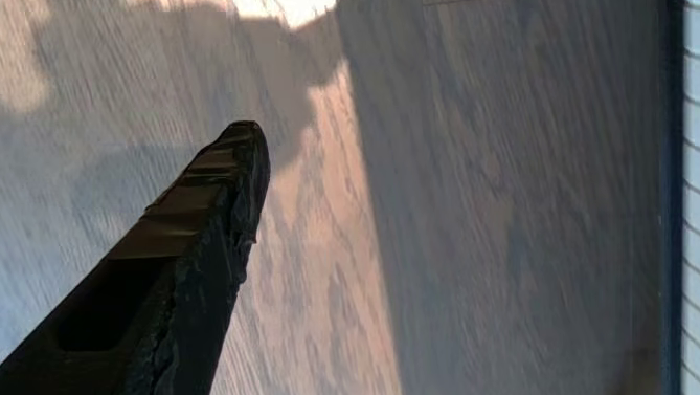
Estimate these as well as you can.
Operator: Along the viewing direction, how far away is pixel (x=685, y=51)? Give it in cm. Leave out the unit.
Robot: 27.5
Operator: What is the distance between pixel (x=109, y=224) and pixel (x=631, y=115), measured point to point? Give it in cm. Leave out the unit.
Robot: 31.4
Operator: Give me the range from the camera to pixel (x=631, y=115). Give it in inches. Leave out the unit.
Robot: 16.1
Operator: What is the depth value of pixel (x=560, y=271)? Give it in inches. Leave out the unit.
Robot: 17.3
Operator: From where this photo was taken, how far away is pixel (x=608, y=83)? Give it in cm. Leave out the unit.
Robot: 40.0
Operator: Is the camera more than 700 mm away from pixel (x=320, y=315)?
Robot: Nope.
